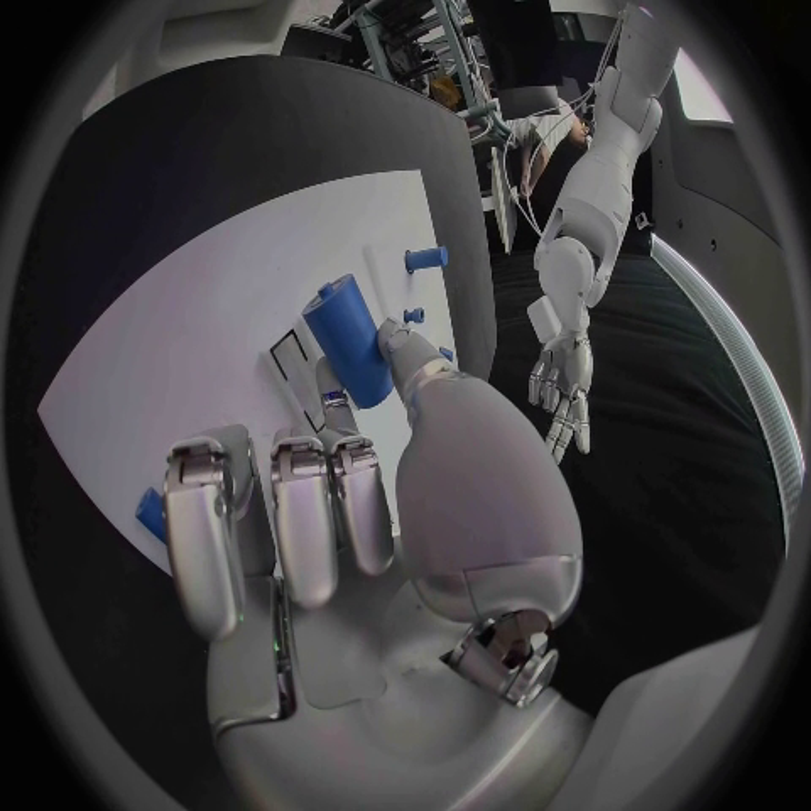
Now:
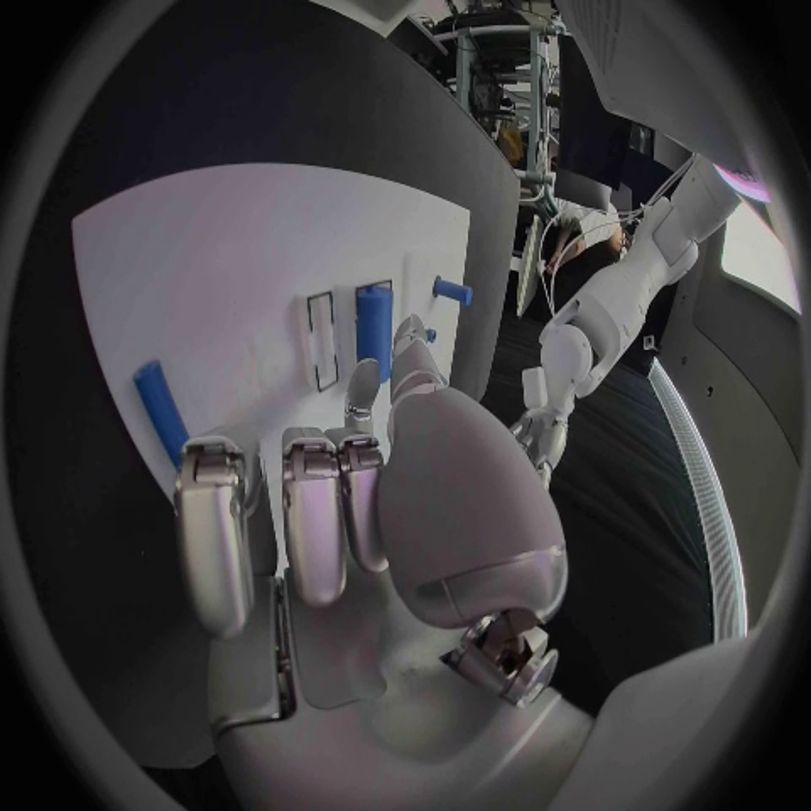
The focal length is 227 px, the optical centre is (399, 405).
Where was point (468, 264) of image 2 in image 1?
[437, 224]
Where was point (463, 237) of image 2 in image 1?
[423, 201]
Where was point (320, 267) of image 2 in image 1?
[275, 309]
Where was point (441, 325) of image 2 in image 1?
[427, 299]
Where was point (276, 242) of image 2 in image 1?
[221, 310]
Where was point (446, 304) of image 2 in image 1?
[426, 276]
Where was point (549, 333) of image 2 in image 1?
[542, 256]
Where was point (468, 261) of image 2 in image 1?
[435, 221]
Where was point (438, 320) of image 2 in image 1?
[421, 295]
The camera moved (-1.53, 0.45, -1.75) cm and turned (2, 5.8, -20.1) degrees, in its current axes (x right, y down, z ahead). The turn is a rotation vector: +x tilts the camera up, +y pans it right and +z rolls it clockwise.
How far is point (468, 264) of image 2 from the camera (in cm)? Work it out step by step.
In image 1: (437, 224)
Lens distortion: too large to triangulate
Depth by eye: about 33.9 cm
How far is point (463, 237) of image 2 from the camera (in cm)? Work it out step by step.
In image 1: (423, 201)
Lens distortion: too large to triangulate
Depth by eye: about 28.7 cm
